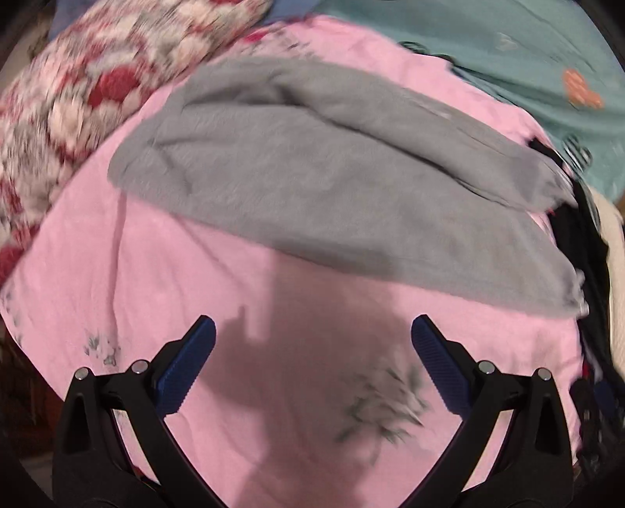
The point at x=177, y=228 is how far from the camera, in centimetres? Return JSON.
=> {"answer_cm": 17.3}
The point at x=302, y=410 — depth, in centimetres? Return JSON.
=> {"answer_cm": 12.8}
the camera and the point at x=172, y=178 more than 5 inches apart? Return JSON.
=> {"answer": true}
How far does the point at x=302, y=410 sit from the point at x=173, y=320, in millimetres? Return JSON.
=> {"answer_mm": 106}
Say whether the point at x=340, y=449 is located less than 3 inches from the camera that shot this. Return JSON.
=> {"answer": false}
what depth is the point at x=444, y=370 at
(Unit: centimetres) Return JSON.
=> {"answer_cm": 7.3}
